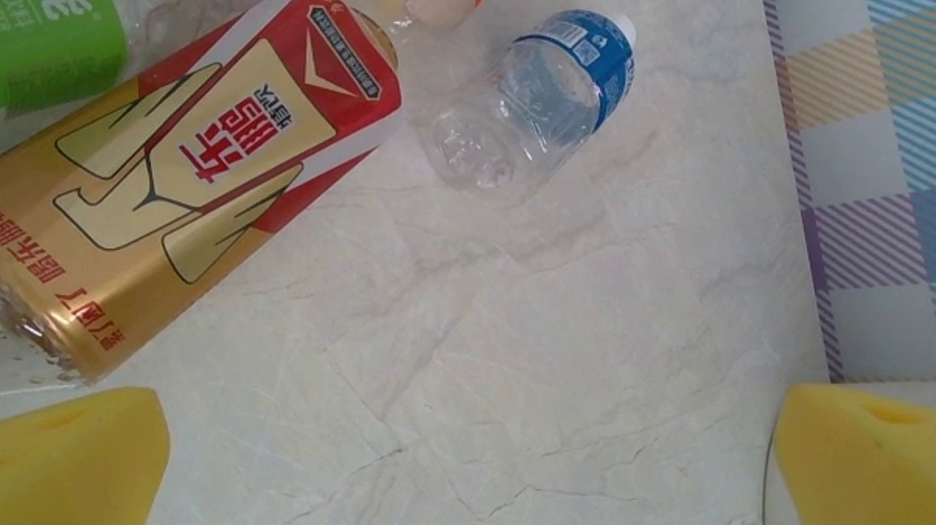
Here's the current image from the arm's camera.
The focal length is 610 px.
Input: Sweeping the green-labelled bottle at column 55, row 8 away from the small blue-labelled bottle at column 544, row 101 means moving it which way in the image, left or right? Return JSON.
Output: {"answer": "left"}
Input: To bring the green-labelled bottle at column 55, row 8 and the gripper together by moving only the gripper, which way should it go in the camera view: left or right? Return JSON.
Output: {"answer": "left"}
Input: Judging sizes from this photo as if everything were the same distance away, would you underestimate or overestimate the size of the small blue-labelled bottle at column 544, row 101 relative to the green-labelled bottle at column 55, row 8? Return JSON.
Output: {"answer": "underestimate"}
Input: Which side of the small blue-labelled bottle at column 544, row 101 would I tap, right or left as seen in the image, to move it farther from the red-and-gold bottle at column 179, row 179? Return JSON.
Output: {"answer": "left"}
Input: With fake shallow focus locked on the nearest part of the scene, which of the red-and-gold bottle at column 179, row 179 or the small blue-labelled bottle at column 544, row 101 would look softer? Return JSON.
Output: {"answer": "the small blue-labelled bottle"}
